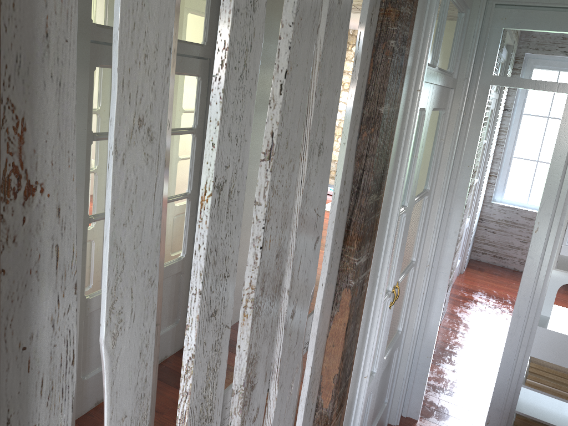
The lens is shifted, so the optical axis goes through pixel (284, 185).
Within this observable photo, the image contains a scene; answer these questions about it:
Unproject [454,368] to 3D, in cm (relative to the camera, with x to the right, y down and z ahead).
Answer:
(133, 142, 383)

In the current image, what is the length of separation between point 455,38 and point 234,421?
2.13 m

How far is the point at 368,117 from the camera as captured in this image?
4.55 ft

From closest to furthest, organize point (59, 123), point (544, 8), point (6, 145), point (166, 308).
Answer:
point (6, 145) → point (59, 123) → point (544, 8) → point (166, 308)

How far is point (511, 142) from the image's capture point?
6.22 meters

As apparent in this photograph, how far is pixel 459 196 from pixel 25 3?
2726mm

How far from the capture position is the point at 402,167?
1680mm

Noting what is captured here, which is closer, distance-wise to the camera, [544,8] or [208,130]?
[208,130]

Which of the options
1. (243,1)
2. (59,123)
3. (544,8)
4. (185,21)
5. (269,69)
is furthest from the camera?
(185,21)

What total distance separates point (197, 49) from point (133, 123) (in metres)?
2.59

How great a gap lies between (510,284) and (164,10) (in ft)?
19.9

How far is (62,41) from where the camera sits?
0.47 meters

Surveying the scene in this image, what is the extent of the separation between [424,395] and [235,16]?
3.06m

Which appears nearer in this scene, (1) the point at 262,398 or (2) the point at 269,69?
(1) the point at 262,398

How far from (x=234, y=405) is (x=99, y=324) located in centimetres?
204

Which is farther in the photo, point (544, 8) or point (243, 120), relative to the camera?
point (544, 8)

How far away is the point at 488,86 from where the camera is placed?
2700mm

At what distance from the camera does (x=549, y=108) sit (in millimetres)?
5995

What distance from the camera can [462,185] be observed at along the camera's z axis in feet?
9.29

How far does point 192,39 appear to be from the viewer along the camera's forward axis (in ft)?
20.0

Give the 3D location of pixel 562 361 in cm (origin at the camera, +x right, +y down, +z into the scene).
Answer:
(155, 98, 273)

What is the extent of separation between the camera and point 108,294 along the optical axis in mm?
610

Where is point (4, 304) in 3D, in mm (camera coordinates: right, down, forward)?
(-272, 116, 479)
